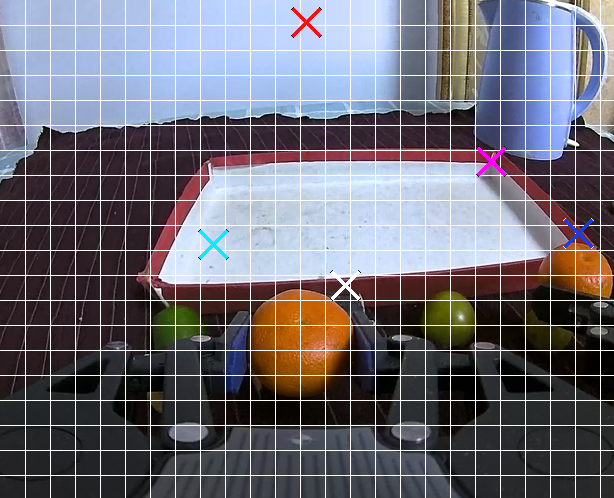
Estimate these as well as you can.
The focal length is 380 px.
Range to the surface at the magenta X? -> 38.3 centimeters
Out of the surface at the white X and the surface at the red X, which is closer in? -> The surface at the white X
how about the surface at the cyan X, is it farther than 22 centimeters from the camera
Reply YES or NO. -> YES
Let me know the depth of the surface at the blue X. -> 25.2 centimeters
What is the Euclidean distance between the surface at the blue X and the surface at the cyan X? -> 30.4 centimeters
